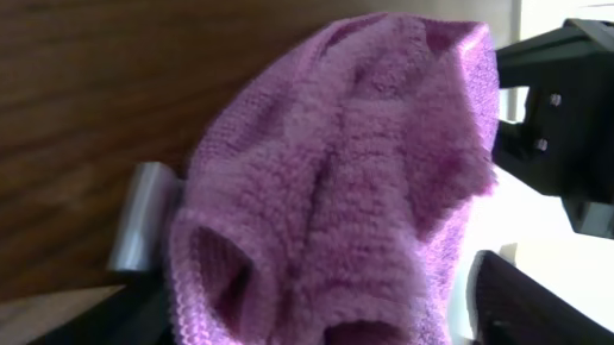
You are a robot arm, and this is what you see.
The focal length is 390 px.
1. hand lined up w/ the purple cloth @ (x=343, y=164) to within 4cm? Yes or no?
yes
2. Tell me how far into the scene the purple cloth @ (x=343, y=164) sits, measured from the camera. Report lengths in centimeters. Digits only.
8.3
